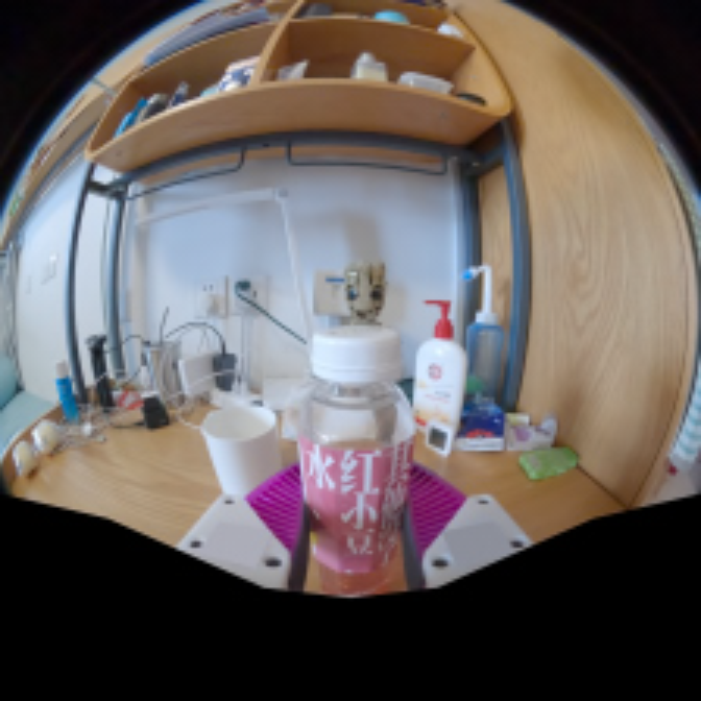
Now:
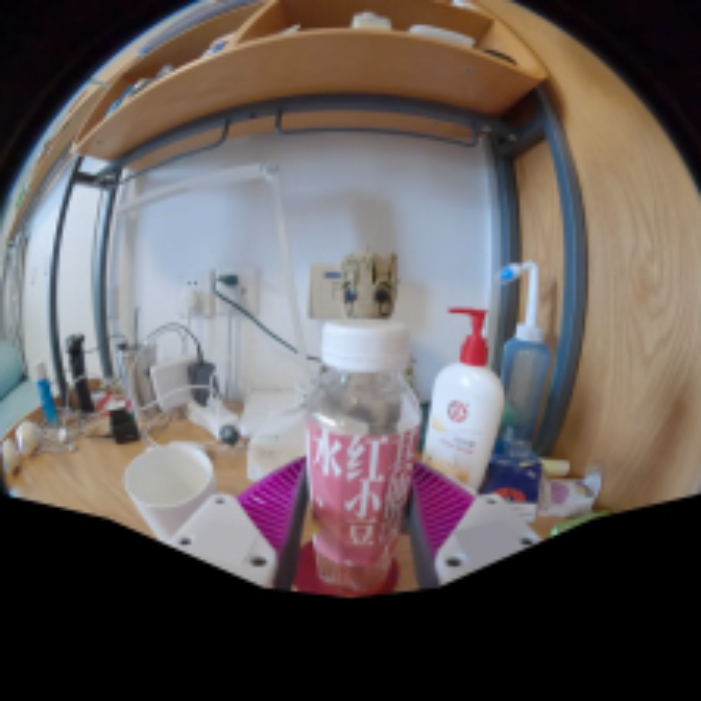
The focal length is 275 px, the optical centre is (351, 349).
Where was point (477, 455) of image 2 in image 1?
[452, 403]
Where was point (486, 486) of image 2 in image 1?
[462, 430]
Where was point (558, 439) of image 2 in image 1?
[518, 399]
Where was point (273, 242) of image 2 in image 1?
[280, 253]
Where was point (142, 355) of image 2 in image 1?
[171, 349]
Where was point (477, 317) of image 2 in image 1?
[444, 306]
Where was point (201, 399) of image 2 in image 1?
[226, 384]
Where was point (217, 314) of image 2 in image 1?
[231, 314]
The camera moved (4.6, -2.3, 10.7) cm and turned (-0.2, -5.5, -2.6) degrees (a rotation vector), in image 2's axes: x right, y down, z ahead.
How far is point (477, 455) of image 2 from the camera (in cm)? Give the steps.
Match in image 1: (452, 403)
Lens distortion: too large to triangulate
Depth by eye ≈ 22.9 cm
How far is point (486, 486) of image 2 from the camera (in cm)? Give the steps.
Match in image 1: (462, 430)
Lens distortion: too large to triangulate
Depth by eye ≈ 24.1 cm
